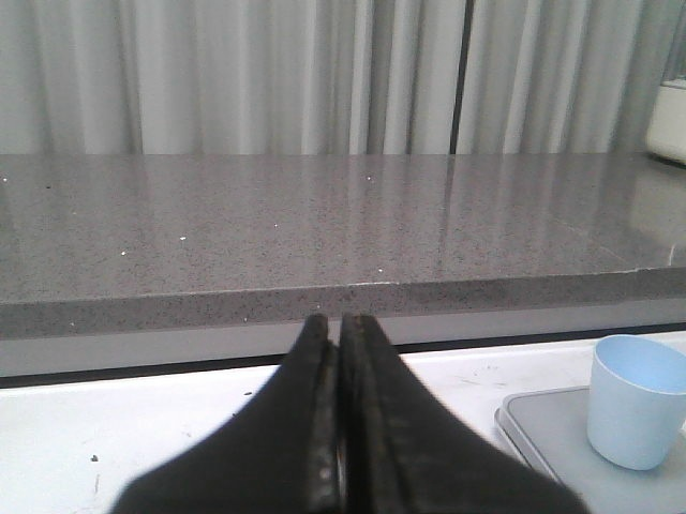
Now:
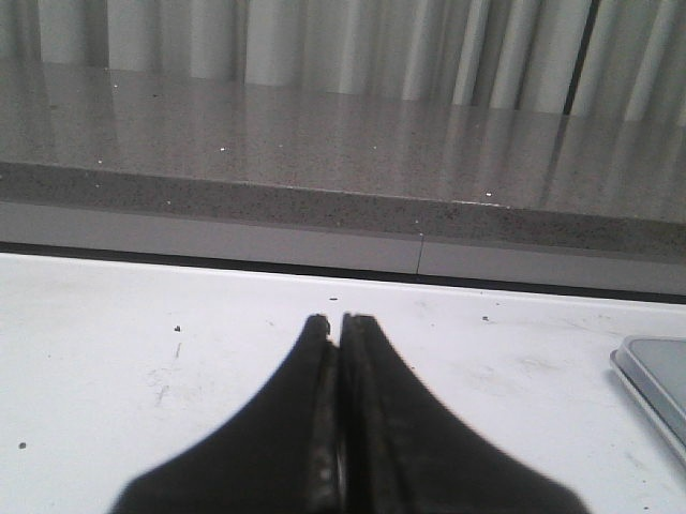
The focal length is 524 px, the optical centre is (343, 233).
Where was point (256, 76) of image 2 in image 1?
[154, 145]
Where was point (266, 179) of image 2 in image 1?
[169, 286]
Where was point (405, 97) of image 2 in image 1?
[304, 152]
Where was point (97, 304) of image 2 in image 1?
[9, 444]
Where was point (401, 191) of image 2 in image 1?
[301, 279]
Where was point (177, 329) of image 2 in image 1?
[94, 459]
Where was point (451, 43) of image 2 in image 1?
[341, 99]
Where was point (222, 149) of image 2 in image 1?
[123, 253]
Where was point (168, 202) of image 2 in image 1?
[72, 324]
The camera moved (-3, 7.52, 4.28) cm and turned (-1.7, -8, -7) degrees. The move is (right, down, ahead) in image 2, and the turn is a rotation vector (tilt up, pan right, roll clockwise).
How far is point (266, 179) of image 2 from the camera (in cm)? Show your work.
In image 1: (169, 286)
Lens distortion: small
Without the rotation = (169, 286) rotated by (1.7, 8, 7) degrees = (243, 252)
Parallax in y = 252 − 179 = 73 px
Pixels from centre = 252 − 233 = 19 px
Depth = (focal length × move down − pixels from centre × move ahead) ÷ parallax = (524 × 7.52 − 19 × 4.28) ÷ 73 = (3940.48 − 81.32) ÷ 73 = 3859.16 ÷ 73 = 52.9 cm
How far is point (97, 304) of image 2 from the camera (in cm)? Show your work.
In image 1: (9, 444)
Lens distortion: small
Without the rotation = (9, 444) rotated by (1.7, 8, 7) degrees = (87, 377)
Parallax in y = 377 − 304 = 73 px
Pixels from centre = 377 − 233 = 144 px
Depth = (focal length × move down − pixels from centre × move ahead) ÷ parallax = (524 × 7.52 − 144 × 4.28) ÷ 73 = (3940.48 − 616.32) ÷ 73 = 3324.16 ÷ 73 = 45.5 cm
